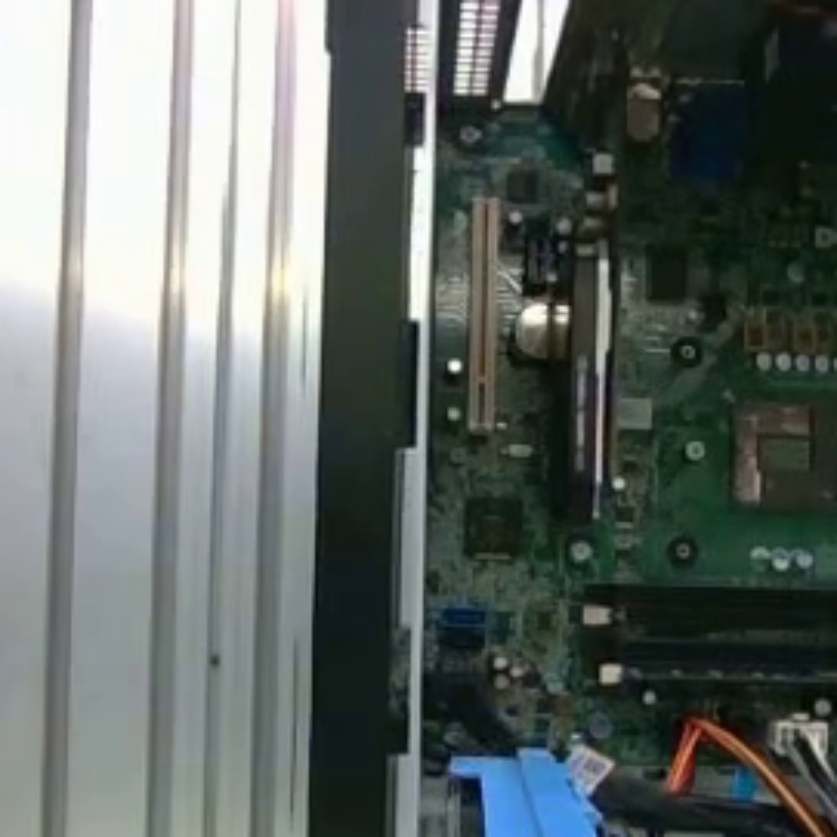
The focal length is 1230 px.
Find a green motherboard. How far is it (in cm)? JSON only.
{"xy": [770, 310], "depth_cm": 46.2}
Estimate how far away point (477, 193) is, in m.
0.458
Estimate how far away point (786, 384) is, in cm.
46.1
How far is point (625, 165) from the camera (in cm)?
46.0
